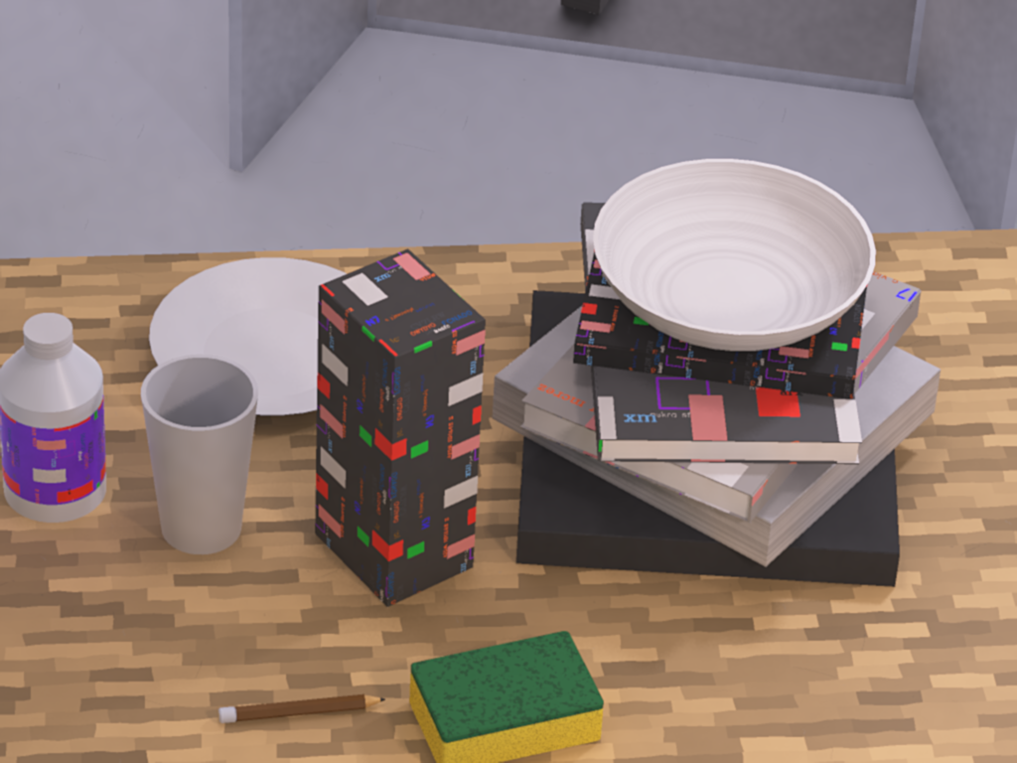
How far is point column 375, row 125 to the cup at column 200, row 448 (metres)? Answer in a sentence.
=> They're about 1.5 metres apart.
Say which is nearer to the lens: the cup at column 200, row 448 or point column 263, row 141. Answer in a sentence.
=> It's the cup at column 200, row 448.
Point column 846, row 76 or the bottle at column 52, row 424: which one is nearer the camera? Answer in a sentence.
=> It looks like the bottle at column 52, row 424 is nearer.
